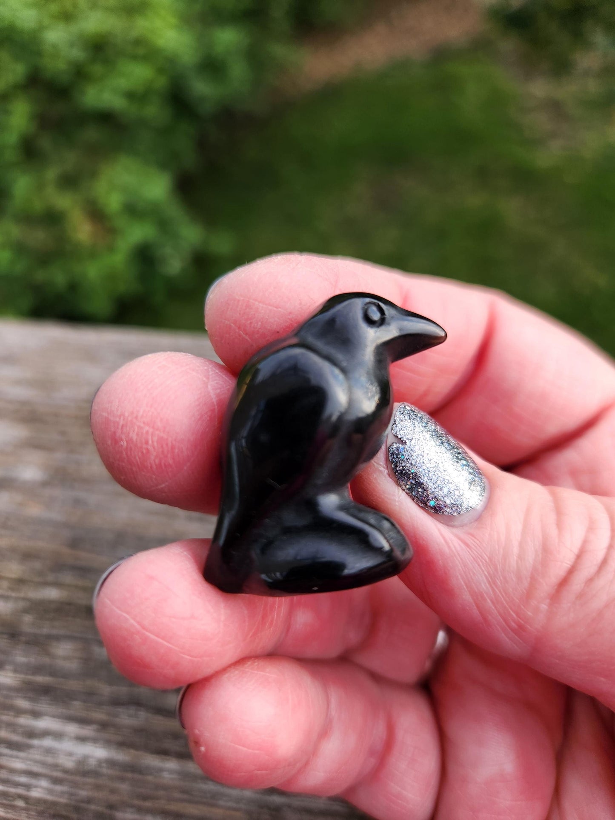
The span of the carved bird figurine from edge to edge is 2.5 cm.
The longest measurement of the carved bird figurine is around 3.7 cm.
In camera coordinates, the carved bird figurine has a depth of 10.6 cm.
